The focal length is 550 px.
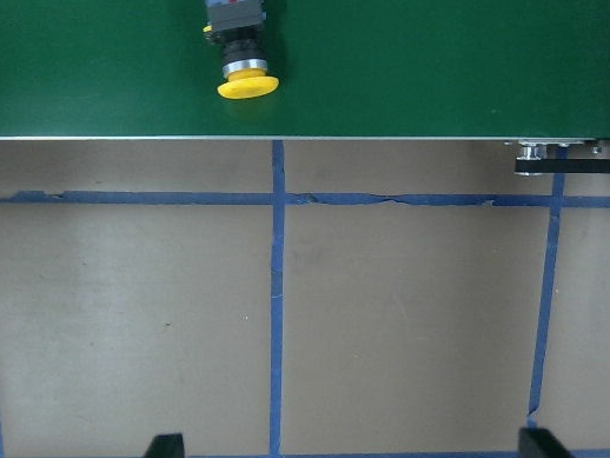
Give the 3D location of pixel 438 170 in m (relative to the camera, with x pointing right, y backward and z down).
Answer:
(0.112, -0.459, -0.049)

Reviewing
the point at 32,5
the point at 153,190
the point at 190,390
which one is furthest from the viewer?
the point at 190,390

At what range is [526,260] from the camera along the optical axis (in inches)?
18.71

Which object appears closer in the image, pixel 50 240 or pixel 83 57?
pixel 83 57

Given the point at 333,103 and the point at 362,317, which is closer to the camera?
the point at 333,103

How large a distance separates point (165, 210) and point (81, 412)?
196 mm

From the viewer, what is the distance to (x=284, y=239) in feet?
1.515

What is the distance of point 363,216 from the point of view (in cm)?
46.2

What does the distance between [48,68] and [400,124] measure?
0.778 ft

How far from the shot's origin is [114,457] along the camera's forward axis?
486mm

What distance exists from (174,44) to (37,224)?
7.75 inches

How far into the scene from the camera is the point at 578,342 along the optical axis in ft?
1.608

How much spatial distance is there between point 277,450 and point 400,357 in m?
0.141

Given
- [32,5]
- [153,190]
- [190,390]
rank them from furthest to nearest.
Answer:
[190,390] > [153,190] > [32,5]

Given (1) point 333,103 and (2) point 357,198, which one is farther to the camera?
(2) point 357,198

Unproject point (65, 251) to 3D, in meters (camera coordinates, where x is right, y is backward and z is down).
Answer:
(-0.198, -0.454, 0.019)

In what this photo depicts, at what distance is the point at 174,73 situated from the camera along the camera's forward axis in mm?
368

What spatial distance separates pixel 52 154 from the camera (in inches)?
17.37

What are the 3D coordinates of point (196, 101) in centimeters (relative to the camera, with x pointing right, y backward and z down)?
(-7.3, -37.1, -8.5)

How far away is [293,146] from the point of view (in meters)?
0.450

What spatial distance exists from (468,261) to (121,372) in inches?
12.42

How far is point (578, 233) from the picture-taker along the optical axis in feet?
1.553

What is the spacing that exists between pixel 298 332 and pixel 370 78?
0.732ft
